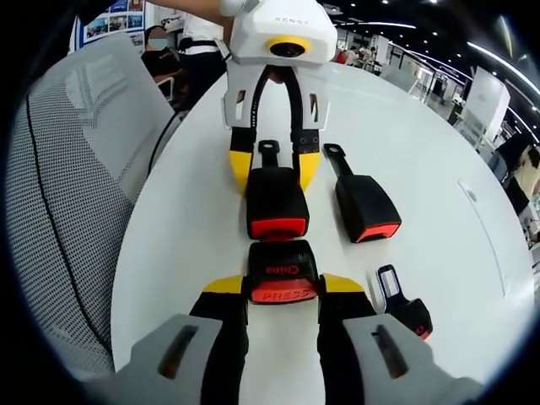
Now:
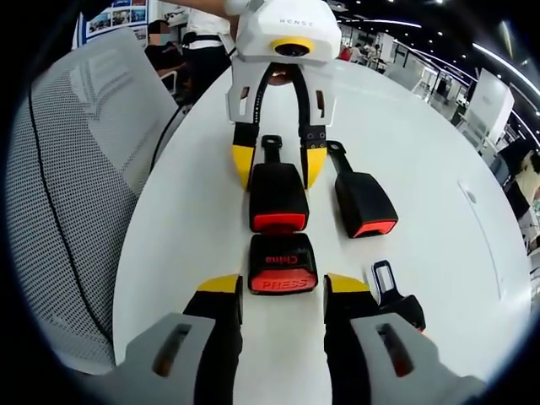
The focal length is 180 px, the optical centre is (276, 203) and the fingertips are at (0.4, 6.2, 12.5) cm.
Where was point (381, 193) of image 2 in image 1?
[383, 196]
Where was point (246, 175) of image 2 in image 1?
[244, 181]
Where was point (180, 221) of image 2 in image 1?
[177, 229]
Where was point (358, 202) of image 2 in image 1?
[359, 205]
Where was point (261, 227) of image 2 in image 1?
[260, 234]
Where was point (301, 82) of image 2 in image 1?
[295, 85]
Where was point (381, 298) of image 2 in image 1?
[386, 303]
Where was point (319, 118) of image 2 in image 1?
[312, 122]
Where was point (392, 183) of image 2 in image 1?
[394, 185]
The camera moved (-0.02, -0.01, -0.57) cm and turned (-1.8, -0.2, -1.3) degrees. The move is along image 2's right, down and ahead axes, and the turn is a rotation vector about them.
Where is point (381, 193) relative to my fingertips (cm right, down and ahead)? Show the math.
In image 1: (383, 196)
Lens distortion: too large to triangulate
Depth ~ 16.9 cm
Right of the camera ~ 11.3 cm
Down from the camera ~ -1.0 cm
Offset = (right, down, depth) - fingertips = (11.3, -1.0, 16.9) - (0.4, 6.2, 12.5) = (10.9, -7.2, 4.4) cm
If I closed now, would that point be between the fingertips? no
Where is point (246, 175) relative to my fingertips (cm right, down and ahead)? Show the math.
In image 1: (244, 181)
Lens distortion: small
With the camera's turn undone = (244, 181) rotated by (1.8, 0.2, 1.3) degrees = (245, 175)
Shift in x = 245 - 246 = -1 px, too small to triangulate
Depth ~ 18.0 cm
Right of the camera = (x - centre x) * depth / focal length = (246 - 276) * 18.0 / 180 = -3.0 cm
Down from the camera = (y - centre y) * depth / focal length = (175 - 203) * 18.0 / 180 = -2.8 cm
Offset = (right, down, depth) - fingertips = (-3.0, -2.8, 18.0) - (0.4, 6.2, 12.5) = (-3.4, -9.0, 5.5) cm
If I closed now, would that point be between the fingertips? no
